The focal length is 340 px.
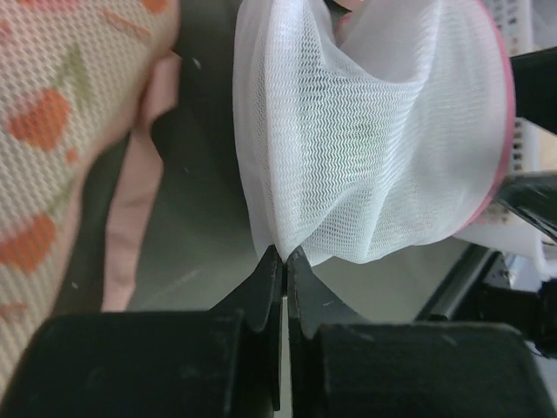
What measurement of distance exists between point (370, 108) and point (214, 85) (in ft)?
0.439

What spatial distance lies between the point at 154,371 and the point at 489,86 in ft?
0.560

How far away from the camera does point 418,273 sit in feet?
1.231

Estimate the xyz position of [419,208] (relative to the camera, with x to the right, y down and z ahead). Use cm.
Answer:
(6.7, 0.0, 16.7)

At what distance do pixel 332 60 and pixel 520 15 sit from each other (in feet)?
1.062

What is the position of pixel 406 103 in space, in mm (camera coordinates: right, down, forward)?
(48, -41, 130)

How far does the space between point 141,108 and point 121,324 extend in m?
0.148

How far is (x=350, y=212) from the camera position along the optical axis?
14.4 cm

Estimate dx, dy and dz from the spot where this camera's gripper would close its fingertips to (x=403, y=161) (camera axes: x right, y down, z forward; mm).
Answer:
(53, -41, 3)

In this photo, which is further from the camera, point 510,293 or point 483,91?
point 510,293

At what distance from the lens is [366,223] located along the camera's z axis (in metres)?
0.149

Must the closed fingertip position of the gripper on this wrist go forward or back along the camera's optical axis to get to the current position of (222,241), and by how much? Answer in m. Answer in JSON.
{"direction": "forward", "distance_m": 0.075}

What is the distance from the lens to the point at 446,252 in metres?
0.419

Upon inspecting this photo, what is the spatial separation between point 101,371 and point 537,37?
63.8 cm

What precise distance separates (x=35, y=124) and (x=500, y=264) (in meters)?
0.571

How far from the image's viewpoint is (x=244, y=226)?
23.6 cm

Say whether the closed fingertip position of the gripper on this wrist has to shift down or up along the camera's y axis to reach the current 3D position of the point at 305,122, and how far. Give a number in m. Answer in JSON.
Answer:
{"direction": "up", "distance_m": 0.050}

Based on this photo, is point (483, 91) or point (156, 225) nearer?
point (483, 91)

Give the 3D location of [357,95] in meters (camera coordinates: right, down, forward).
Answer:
(0.026, -0.041, 0.120)

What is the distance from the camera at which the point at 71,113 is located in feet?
0.426

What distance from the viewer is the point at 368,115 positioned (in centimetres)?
12.5

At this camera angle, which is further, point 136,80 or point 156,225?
point 156,225

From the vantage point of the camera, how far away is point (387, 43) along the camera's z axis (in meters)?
0.140

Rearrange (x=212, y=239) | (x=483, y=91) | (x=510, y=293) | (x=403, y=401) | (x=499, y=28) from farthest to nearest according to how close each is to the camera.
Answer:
(x=510, y=293)
(x=499, y=28)
(x=212, y=239)
(x=483, y=91)
(x=403, y=401)

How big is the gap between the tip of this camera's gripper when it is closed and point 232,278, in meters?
0.091

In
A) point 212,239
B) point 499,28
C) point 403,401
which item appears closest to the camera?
point 403,401

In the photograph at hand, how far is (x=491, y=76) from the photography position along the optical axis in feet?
0.483
